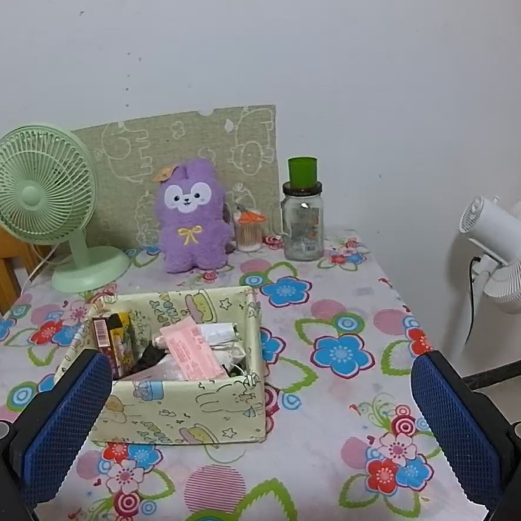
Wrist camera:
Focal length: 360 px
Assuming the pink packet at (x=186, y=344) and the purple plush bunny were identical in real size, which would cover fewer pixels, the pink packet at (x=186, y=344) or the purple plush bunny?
the purple plush bunny
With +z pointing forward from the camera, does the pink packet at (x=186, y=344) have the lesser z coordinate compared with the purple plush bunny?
yes
